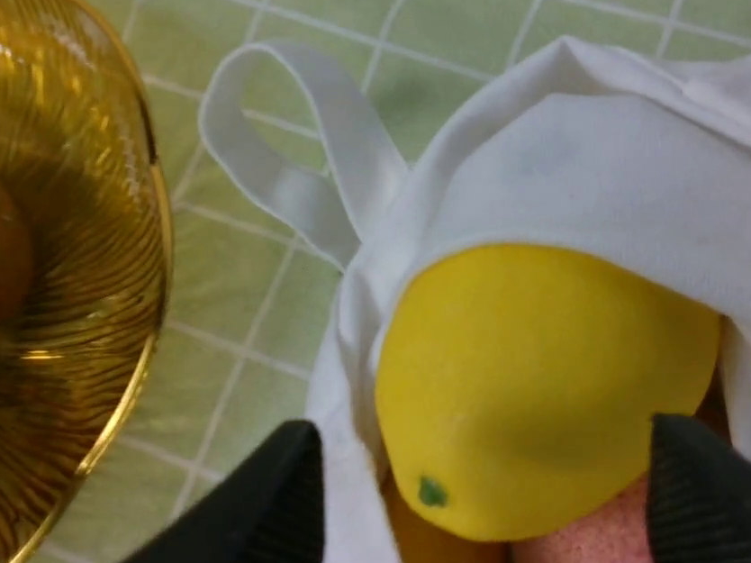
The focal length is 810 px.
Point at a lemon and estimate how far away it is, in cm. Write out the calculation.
Position in the image: (538, 376)
Endpoints: (468, 539), (593, 255)
Apparent span = sqrt((593 - 468)**2 + (539 - 255)**2) = 310 px
Actual span ~ 6.3 cm
Depth = focal length * actual span / apparent span = 810 * 6.3 / 310 = 16.5 cm
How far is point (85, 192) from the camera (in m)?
0.282
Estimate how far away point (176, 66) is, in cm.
29.9
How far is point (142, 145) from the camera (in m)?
0.257
